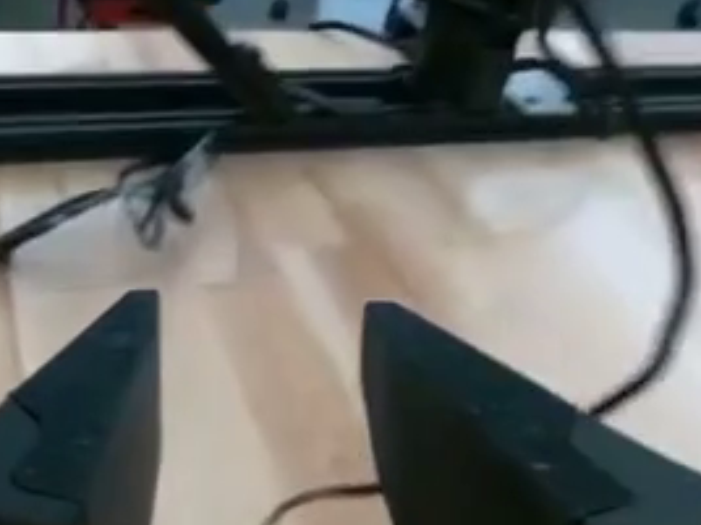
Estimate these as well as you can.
Input: distance from camera to the spot at pixel (x=312, y=126)?
Options: 1.057m | 0.252m | 0.516m
Output: 0.516m
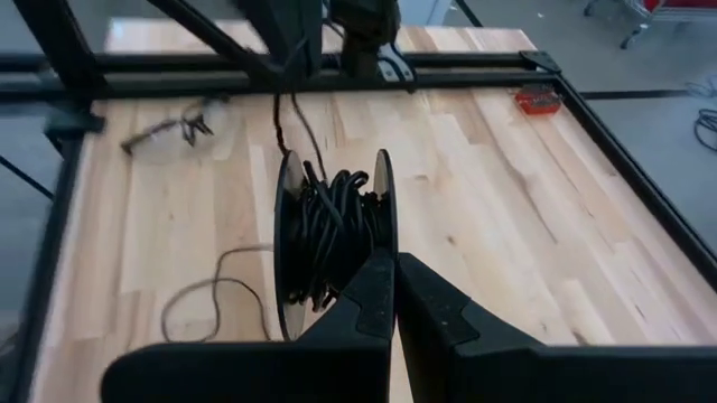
Input: distance from camera to the spot at pixel (x=425, y=97)?
Options: 1.702m | 0.575m | 0.989m
Output: 0.575m
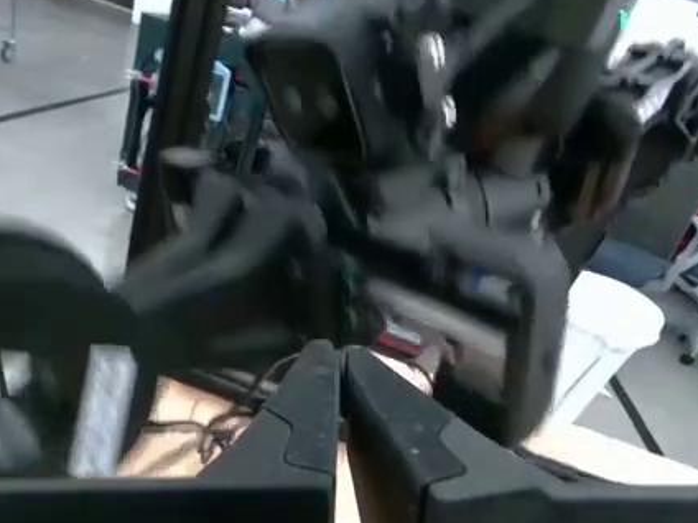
Input: distance from camera to the spot at pixel (x=122, y=239)?
Options: 5.598m | 3.490m | 2.175m
Output: 2.175m
